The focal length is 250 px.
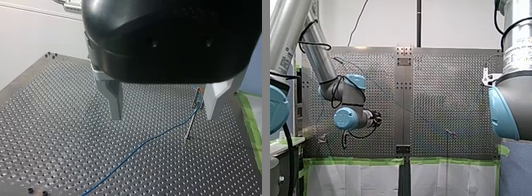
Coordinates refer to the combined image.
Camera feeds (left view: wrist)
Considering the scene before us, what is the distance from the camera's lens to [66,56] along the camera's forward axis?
1.087 meters

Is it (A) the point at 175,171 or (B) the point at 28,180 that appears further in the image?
(A) the point at 175,171

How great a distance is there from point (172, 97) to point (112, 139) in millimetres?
338

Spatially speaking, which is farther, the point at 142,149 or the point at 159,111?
the point at 159,111

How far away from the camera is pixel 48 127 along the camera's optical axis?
2.239ft

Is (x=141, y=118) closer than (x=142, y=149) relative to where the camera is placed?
No

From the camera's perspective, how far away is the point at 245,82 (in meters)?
1.203

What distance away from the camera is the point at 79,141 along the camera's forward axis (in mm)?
652

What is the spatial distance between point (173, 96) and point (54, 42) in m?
0.966

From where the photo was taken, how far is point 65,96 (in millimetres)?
823

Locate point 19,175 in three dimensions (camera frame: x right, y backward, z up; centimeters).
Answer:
(-23.7, -54.1, -16.7)

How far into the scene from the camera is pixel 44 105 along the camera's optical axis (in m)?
0.769

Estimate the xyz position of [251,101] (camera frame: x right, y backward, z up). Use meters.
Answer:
(0.488, -0.983, -0.011)

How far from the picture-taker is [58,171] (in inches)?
22.23

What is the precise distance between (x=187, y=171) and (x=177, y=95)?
14.74 inches

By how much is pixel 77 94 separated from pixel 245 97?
669 millimetres

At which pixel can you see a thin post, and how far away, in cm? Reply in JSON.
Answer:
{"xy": [190, 126], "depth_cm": 70.4}

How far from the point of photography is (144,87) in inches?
37.27
